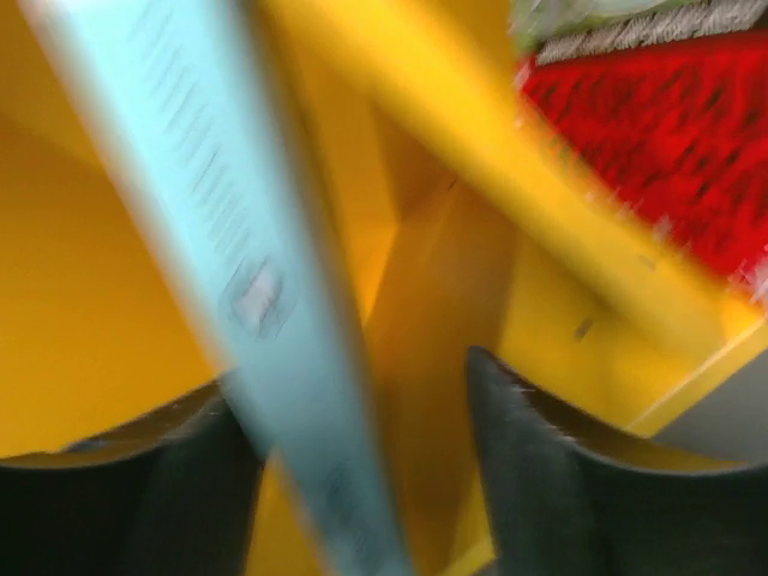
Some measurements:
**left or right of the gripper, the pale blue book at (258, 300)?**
left

